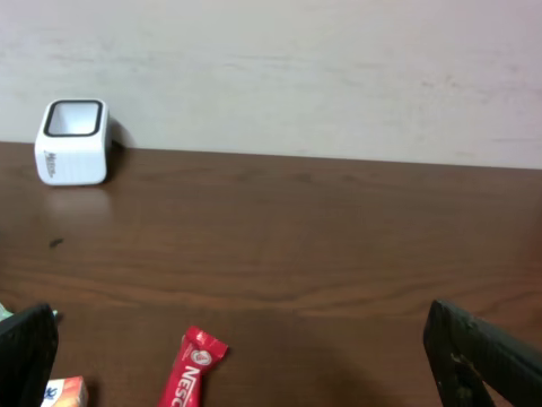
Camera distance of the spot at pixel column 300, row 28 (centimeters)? 52.3 centimeters.
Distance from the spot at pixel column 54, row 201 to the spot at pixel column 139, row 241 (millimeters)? I get 147 millimeters.
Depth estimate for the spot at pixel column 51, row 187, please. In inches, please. Depth: 18.4 inches.
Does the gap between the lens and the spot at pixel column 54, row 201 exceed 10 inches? Yes.
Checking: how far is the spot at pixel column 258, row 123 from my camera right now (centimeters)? I'd estimate 59.3 centimeters.
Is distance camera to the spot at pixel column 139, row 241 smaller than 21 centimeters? No.
